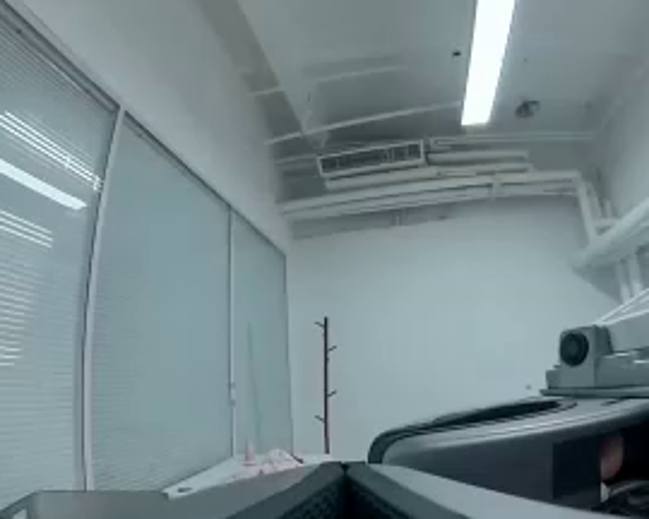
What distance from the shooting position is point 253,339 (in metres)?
2.479

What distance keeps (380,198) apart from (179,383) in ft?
7.562

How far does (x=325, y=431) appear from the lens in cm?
279.9

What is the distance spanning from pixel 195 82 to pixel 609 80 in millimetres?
3188

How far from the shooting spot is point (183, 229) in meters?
1.862

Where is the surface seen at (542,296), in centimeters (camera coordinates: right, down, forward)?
(196.0, 31.7, 295.6)

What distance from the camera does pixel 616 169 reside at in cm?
266.0

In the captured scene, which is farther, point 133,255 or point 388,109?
point 388,109

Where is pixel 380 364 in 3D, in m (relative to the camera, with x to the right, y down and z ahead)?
(0.482, 0.896, 3.004)

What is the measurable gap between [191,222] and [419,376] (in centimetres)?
217.4

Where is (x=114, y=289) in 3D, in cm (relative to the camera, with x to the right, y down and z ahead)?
(-83.4, 11.0, 133.6)

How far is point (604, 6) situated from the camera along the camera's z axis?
1828 mm

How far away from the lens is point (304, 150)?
3.459 meters

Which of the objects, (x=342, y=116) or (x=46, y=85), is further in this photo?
(x=342, y=116)

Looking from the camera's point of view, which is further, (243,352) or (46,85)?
(243,352)

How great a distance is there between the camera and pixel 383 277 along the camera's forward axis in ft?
10.772

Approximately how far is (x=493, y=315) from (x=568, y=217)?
4.297ft

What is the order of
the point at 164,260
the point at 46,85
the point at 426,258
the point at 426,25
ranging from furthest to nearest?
the point at 426,258, the point at 426,25, the point at 164,260, the point at 46,85

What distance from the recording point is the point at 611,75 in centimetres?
234.8

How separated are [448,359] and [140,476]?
247.2 cm

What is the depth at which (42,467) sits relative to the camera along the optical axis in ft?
2.849

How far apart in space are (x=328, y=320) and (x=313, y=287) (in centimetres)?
37.9

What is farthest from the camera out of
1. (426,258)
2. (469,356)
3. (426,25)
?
(426,258)
